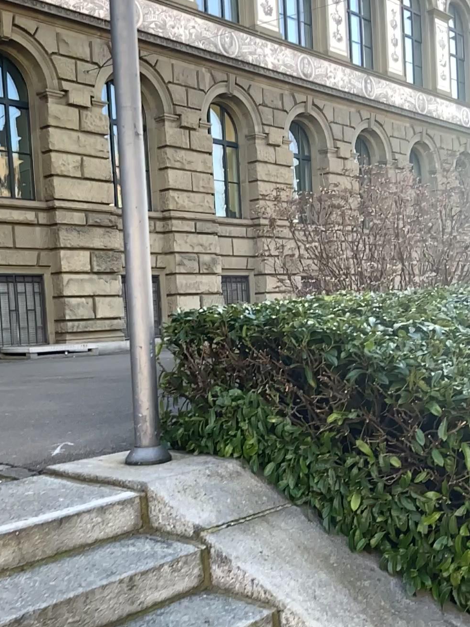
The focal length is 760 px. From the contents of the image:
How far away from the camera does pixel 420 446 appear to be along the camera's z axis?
2.80 m

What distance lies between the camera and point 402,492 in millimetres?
2805

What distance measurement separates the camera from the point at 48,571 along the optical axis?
247 cm

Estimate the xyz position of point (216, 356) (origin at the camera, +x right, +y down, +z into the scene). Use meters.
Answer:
(-0.09, 0.20, 3.57)

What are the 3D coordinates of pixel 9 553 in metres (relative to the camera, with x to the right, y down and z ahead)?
(-0.75, 0.80, 2.51)

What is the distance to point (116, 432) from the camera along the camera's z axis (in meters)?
4.26

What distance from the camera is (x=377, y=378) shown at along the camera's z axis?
2.93 m

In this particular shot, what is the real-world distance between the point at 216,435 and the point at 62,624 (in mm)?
1341

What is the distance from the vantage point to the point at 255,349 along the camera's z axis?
137 inches

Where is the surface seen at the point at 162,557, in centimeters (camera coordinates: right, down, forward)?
(-25, 84, 258)

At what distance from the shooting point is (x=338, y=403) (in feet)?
10.1

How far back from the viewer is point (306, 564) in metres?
2.70

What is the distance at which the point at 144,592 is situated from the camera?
2.47 metres
